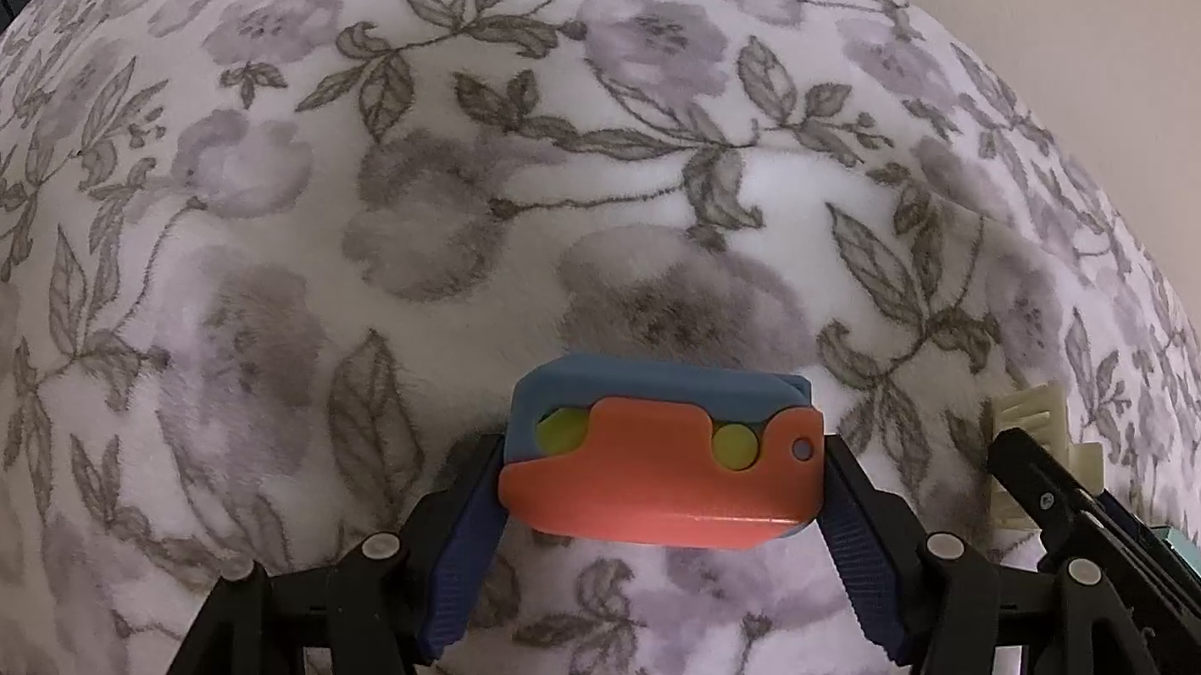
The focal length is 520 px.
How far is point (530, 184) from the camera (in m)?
0.155
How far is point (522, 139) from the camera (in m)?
0.161
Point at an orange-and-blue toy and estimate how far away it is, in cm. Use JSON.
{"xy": [614, 448], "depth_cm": 10.5}
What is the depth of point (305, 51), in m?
0.151
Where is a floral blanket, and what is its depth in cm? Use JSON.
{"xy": [416, 104], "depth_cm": 15.5}
